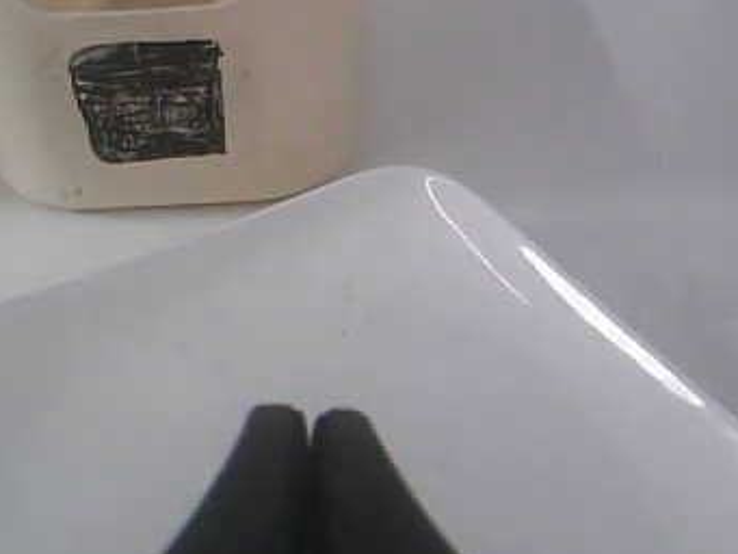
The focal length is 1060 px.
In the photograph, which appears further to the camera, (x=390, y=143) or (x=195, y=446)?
(x=390, y=143)

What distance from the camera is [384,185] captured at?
1.322 feet

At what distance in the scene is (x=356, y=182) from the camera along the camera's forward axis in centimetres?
40.1

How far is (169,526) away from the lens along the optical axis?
12.02 inches

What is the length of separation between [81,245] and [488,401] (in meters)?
0.17

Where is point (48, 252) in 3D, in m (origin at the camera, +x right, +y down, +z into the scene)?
(-0.122, -0.009, 0.402)

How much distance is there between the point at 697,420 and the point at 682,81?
0.738 ft

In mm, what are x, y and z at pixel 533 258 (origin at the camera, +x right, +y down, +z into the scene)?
(56, -7, 367)

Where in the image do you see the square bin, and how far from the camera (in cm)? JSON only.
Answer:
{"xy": [284, 42], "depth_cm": 35.8}

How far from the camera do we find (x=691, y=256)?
0.40 meters

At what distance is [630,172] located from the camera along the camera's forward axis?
43.9 cm

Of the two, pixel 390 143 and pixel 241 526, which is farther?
pixel 390 143

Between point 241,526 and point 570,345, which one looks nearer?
point 241,526

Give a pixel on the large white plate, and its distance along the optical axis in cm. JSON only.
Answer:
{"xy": [46, 436], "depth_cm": 33.0}

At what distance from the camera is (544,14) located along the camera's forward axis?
0.55 meters

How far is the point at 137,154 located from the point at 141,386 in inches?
3.71

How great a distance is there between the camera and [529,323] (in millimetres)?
360

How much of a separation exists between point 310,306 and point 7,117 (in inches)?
5.16

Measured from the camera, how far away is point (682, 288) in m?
0.38
